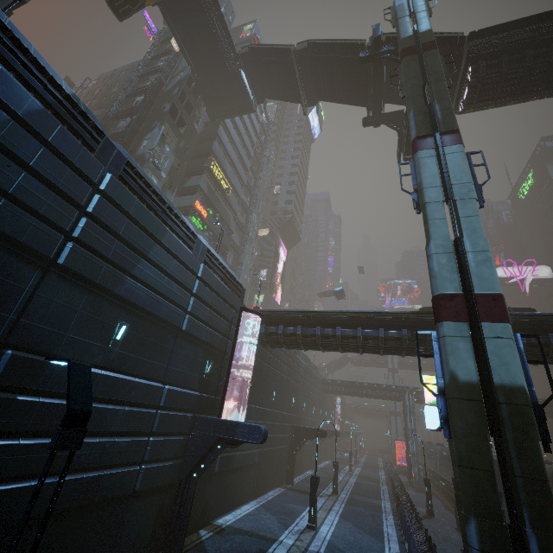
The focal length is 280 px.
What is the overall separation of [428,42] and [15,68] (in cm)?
2207

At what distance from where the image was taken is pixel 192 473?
12.2 metres

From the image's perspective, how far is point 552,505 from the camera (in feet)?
23.3

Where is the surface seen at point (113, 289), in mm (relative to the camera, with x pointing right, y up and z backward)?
(-5490, -422, -9320)

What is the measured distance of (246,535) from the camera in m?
13.7

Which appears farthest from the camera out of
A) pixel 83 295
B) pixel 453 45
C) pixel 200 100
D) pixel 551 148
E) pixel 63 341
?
pixel 551 148

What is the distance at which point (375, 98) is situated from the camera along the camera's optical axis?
79.9 ft

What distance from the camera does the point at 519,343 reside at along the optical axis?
30.0ft

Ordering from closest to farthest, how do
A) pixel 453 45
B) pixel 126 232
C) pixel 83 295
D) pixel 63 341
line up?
pixel 63 341
pixel 83 295
pixel 126 232
pixel 453 45

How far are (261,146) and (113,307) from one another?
165 feet

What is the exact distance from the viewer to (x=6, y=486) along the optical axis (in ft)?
21.4

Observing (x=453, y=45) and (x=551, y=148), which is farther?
(x=551, y=148)

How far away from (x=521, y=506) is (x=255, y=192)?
47.3 meters

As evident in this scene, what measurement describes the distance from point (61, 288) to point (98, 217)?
2449 millimetres

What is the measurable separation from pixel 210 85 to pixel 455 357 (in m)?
36.2

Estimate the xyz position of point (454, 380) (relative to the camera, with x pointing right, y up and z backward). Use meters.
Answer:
(5.77, -3.37, -8.95)

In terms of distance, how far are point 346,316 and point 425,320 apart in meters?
4.71

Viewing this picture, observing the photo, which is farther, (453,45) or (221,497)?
(453,45)

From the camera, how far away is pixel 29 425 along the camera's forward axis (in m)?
6.96

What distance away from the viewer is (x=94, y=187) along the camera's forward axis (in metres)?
9.11

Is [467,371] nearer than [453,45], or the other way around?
[467,371]

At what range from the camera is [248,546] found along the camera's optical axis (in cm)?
1259

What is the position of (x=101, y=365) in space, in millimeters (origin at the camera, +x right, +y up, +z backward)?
(-5784, -2956, -9141)
